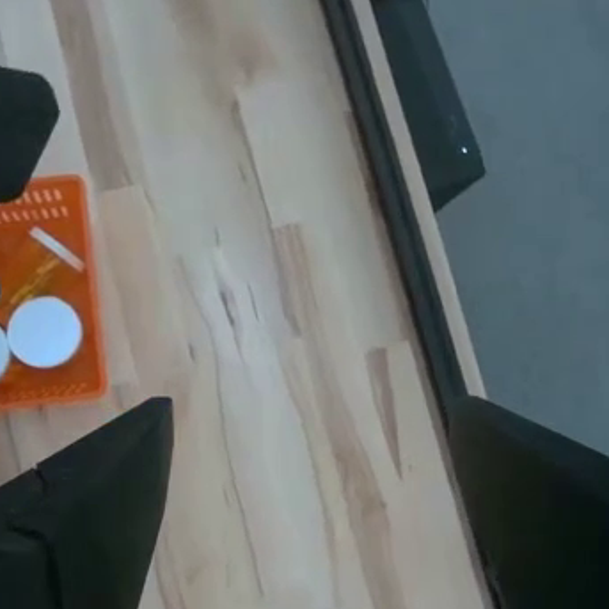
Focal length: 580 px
Prompt: from the fingertips, is the white cap at (47, 327) under 20 cm away
Return a boolean.
Response: False

Prompt: What's the camera depth reading for the orange basket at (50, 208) (cm)?
Response: Its depth is about 42 cm.

Prompt: Estimate how far the orange basket sits to the left or right of the gripper tips. (Unit: cm)
Response: It comes to 16 cm left.

